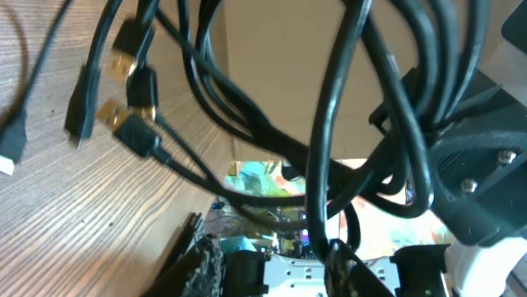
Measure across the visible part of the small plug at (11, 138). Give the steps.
Physical span ~ 4.9 cm
Edge pixels: (0, 171), (21, 109)
Span in the image = sqrt((21 - 0)**2 + (171 - 109)**2) = 65 px
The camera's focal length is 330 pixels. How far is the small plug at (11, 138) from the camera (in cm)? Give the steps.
Distance = focal length * physical span / span in the image = 330 * 4.9 / 65 = 24.9 cm
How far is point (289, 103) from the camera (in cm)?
95.1
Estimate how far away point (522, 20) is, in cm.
16.3
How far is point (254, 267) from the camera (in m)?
0.502
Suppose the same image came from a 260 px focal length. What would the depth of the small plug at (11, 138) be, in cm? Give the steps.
Distance = focal length * physical span / span in the image = 260 * 4.9 / 65 = 19.6 cm
